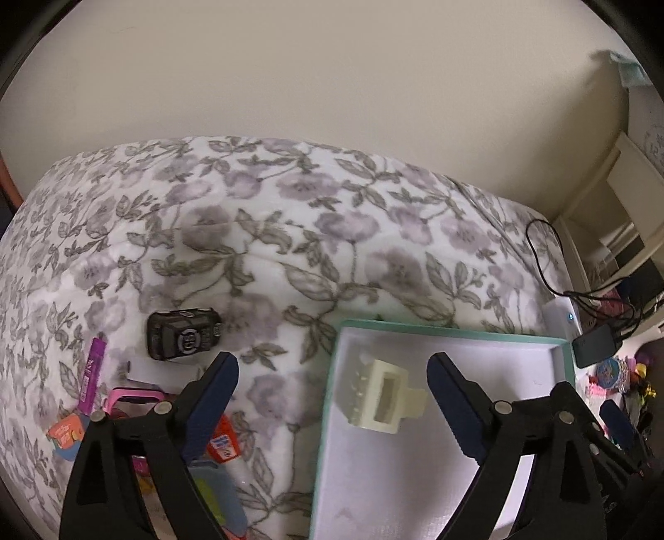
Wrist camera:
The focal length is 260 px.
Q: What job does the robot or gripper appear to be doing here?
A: It seems to be sorting small items from the bed into a container.
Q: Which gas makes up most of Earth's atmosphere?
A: Nitrogen
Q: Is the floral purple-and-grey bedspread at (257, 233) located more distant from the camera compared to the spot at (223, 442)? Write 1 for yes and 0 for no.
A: 1
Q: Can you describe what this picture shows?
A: Two dark grippers reach over a flower-patterned bed cover scattered with small colourful items, beside a white bin with a green rim that holds a cream plastic piece.
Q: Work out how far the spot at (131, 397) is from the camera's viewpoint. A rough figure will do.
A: 14 centimeters.
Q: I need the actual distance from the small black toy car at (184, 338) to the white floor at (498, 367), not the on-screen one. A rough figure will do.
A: 28 centimeters.
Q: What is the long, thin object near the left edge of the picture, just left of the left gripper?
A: A purple stick-like item
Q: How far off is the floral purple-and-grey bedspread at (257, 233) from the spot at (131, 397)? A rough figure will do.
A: 20 centimeters.
